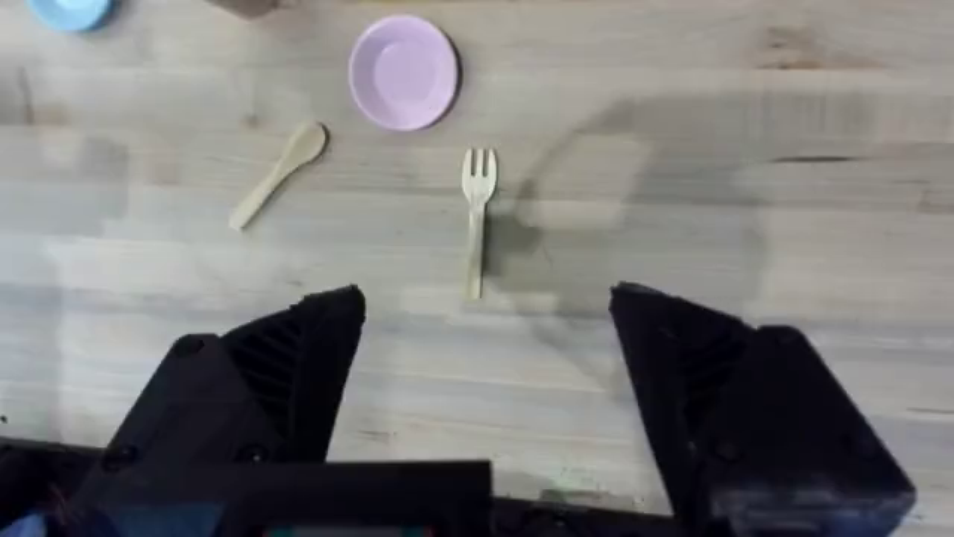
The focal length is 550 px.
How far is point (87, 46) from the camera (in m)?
0.432
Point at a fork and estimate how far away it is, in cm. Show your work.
Pixel: (476, 224)
Opposite edges: (479, 148), (479, 297)
Apparent span = 297 - 148 = 149 px
Physical span ≈ 11.1 cm
Distance = focal length * physical span / apparent span = 550 * 11.1 / 149 = 41.0 cm
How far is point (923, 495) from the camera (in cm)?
38.8
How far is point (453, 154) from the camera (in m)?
0.401
